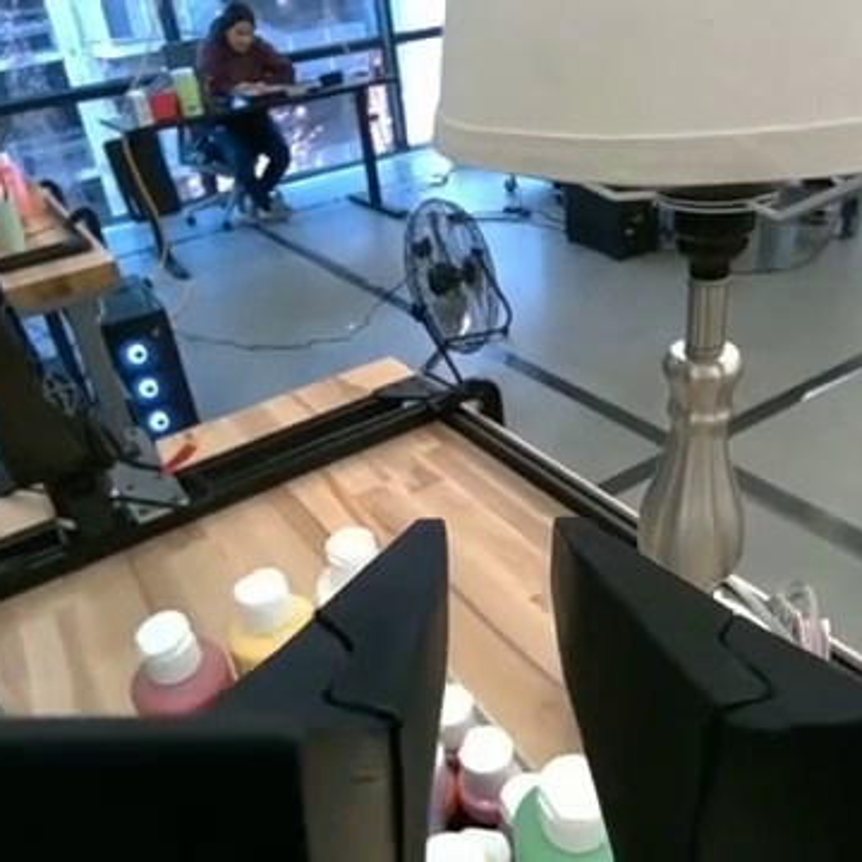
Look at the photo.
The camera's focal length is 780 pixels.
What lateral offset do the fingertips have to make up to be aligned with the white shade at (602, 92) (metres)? right 0.040 metres
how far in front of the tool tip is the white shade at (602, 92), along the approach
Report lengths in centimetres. around 17.2 centimetres
